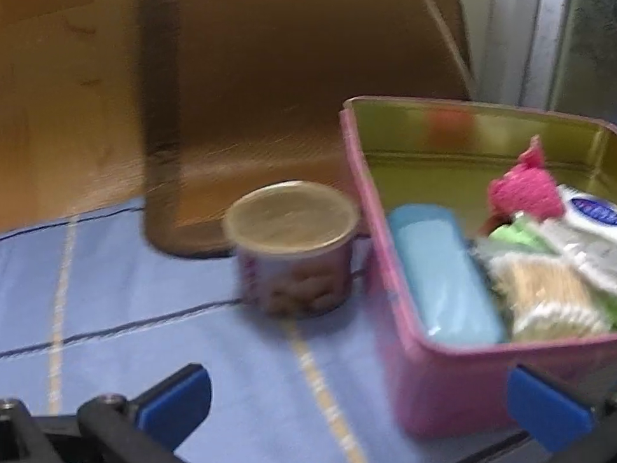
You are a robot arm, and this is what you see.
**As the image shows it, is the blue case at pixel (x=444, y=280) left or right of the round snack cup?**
right

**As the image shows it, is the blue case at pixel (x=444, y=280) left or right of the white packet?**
left

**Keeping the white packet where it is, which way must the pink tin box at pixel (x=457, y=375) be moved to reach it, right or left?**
right

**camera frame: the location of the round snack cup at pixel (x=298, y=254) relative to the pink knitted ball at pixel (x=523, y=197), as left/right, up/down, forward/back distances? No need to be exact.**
16 cm to the left, 5 cm down and 9 cm back

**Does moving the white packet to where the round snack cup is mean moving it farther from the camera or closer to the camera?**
closer

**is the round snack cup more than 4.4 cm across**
yes

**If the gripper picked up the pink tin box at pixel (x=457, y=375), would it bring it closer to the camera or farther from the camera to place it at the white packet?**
farther

